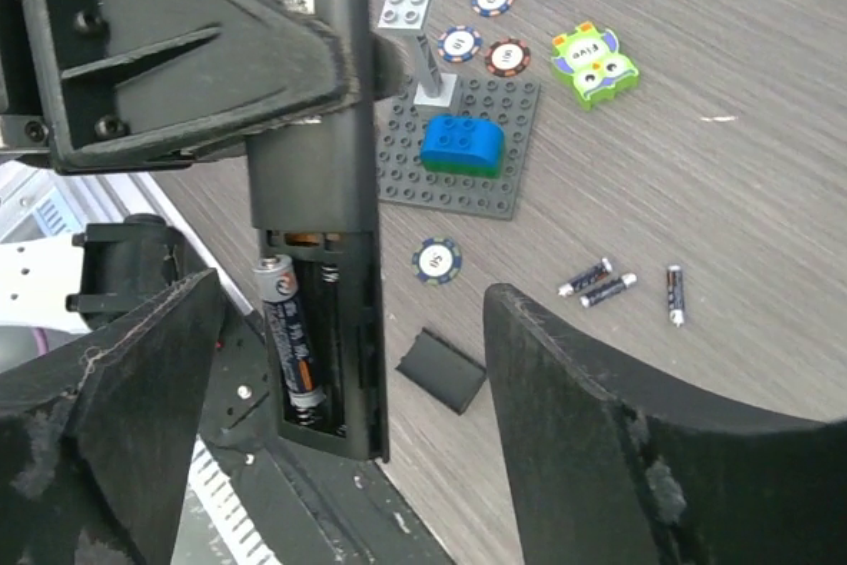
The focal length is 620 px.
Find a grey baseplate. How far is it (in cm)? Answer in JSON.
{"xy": [497, 186], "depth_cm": 50.3}
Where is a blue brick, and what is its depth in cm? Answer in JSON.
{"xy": [461, 145], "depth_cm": 48.0}
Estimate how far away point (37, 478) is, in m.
0.068
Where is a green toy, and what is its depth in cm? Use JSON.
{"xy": [595, 65], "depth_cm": 50.6}
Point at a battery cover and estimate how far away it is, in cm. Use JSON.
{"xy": [441, 369], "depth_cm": 46.8}
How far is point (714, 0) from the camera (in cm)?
51.4
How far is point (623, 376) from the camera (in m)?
0.086
